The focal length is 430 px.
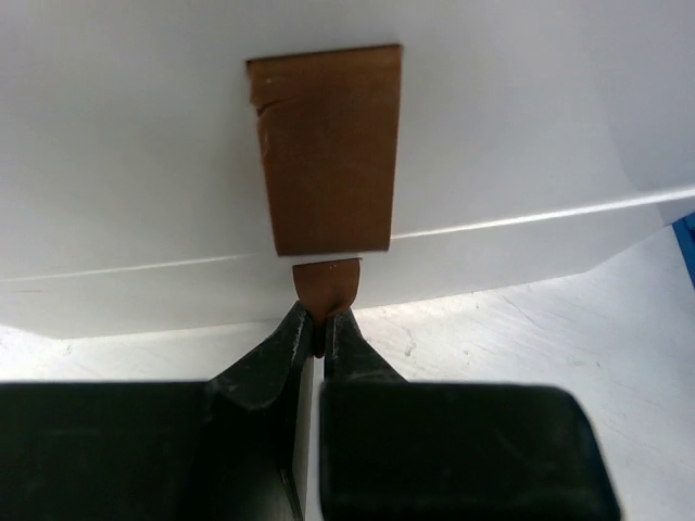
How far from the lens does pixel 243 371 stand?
0.085 m

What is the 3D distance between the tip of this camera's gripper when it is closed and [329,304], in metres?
0.019

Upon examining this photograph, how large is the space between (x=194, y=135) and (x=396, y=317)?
0.423ft

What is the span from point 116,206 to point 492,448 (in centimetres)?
8.6

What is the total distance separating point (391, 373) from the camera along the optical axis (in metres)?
0.085

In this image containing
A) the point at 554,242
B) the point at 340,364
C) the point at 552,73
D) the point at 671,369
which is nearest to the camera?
the point at 552,73

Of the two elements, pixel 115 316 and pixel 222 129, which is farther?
pixel 115 316

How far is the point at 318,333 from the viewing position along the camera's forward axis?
134 millimetres

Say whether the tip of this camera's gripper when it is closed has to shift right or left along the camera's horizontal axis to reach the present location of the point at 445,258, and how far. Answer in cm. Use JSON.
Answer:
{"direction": "right", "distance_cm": 3.9}

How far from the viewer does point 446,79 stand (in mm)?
67

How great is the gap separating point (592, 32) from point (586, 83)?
0.010 m

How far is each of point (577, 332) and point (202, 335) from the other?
0.160m

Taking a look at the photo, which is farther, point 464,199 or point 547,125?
point 464,199

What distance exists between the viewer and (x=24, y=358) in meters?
0.177

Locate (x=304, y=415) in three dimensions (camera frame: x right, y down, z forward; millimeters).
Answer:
(-8, 34, 96)

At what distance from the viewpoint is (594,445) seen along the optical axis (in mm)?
31

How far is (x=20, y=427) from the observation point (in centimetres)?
3.2

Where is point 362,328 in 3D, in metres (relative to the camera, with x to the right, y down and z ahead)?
(0.010, 0.027, 0.181)

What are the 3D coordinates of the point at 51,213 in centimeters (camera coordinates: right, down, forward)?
(-6.0, -1.1, 8.9)

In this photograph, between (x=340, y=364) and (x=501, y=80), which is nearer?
(x=501, y=80)

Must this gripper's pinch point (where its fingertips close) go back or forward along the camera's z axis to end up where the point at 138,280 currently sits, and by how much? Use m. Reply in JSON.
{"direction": "back", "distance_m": 0.024}

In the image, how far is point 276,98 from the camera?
6.3cm

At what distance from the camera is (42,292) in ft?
0.413

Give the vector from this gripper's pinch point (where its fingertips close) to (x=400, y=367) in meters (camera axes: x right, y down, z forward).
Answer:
(0.030, 0.025, 0.026)

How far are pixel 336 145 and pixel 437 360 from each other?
129 millimetres

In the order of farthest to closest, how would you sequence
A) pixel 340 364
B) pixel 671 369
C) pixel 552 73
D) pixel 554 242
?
pixel 671 369, pixel 554 242, pixel 340 364, pixel 552 73
